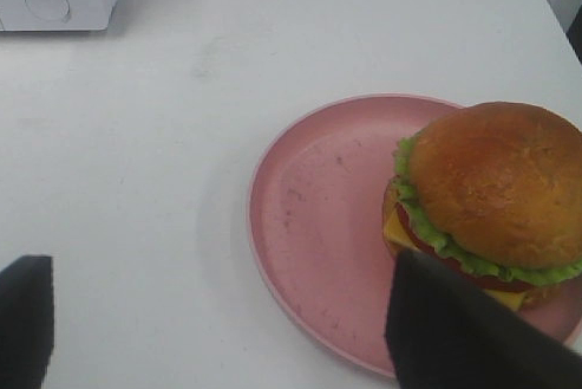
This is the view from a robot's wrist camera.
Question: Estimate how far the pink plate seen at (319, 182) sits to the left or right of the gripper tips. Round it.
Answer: Right 0.08 m.

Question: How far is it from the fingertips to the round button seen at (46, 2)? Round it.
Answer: Approximately 0.44 m.

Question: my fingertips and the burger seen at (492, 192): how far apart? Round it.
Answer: Approximately 0.23 m.

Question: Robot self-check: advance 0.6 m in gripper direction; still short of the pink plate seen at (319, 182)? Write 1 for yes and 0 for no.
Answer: 0

